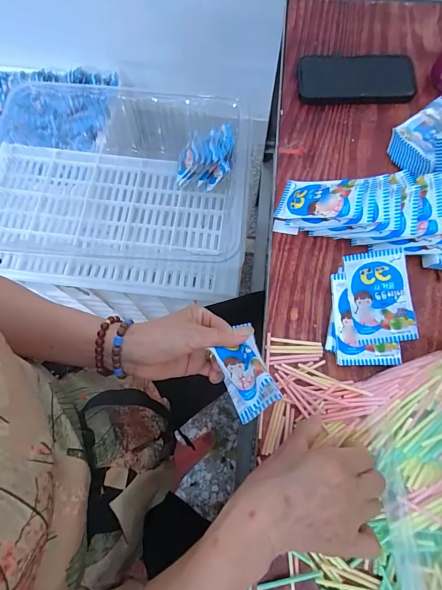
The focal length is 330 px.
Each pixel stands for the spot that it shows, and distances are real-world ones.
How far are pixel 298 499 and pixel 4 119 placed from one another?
1185mm

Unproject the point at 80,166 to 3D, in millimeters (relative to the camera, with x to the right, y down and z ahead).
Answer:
(-312, -287, 731)

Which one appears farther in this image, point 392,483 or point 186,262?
point 186,262

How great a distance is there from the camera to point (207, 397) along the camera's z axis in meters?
0.57

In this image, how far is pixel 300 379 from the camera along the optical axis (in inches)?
14.55

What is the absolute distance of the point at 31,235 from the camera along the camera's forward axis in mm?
672

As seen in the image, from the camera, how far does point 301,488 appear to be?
0.865 ft

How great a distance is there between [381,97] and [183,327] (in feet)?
1.48

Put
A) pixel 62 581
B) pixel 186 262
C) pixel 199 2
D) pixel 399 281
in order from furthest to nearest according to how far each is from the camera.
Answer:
pixel 199 2 > pixel 186 262 > pixel 399 281 > pixel 62 581

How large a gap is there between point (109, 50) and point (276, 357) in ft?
3.44

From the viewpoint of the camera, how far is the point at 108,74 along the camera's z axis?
3.281 feet

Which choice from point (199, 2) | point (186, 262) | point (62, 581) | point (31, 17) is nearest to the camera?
point (62, 581)

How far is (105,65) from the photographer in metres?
1.00

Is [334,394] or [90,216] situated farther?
[90,216]

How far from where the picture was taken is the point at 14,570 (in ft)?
0.60

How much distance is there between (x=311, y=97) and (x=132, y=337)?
1.403 ft

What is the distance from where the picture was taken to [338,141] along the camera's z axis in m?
0.47

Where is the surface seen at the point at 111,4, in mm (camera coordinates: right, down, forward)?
(-258, -688, 777)

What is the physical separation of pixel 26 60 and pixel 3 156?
0.52 m

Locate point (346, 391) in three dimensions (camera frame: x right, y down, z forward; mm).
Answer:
(136, 104, 355)

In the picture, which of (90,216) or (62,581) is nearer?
(62,581)

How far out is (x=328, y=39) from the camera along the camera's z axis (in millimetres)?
529

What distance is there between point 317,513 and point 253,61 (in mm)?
1024
